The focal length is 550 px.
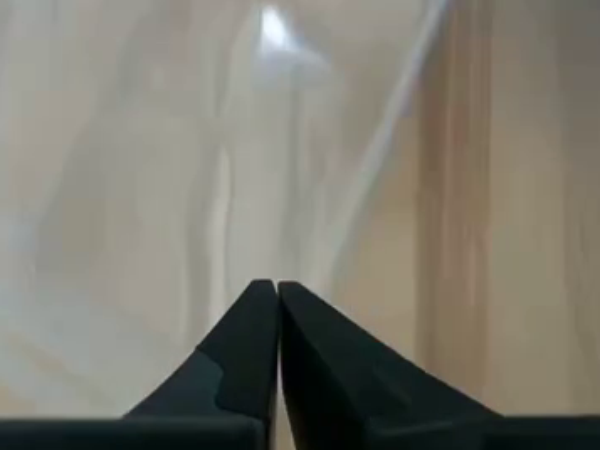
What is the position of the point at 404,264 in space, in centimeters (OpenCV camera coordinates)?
(3.5, 1.3, 19.3)

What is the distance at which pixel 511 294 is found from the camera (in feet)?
0.616

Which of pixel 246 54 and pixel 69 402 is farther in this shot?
pixel 246 54

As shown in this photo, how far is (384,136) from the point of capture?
0.668 ft

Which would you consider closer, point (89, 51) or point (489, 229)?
point (489, 229)

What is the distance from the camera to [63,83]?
0.739 feet

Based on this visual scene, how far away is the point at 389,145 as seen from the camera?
20.3 centimetres

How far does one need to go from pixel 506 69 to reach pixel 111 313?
0.559 ft

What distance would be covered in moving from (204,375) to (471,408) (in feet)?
0.098

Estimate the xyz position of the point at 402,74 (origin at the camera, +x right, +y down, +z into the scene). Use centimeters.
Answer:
(3.7, -5.6, 20.8)

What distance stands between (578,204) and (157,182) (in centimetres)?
14.9

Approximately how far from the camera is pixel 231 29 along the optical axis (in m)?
0.221

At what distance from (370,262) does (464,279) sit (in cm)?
3.1

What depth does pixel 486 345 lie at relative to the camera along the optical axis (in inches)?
7.30

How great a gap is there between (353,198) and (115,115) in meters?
0.105

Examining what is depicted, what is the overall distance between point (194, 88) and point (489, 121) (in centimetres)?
11.2

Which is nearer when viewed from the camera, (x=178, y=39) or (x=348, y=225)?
(x=348, y=225)

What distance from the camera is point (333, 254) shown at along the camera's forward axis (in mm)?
197

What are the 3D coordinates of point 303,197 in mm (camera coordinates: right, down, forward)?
(1, -10, 202)

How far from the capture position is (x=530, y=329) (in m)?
0.185

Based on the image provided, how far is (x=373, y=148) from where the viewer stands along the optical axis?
20.3 centimetres
